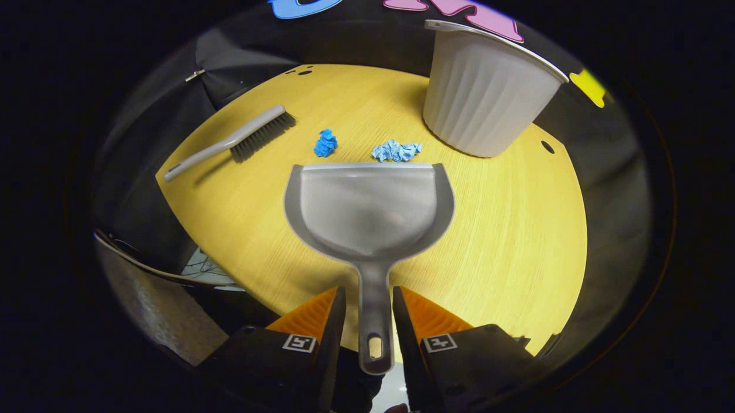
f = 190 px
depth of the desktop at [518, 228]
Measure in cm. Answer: 22.2 cm
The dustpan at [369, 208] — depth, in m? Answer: 0.228 m
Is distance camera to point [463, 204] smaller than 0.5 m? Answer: yes
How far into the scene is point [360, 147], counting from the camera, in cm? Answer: 28.2 cm
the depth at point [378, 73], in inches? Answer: 17.7 in
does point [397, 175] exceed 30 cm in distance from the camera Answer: no
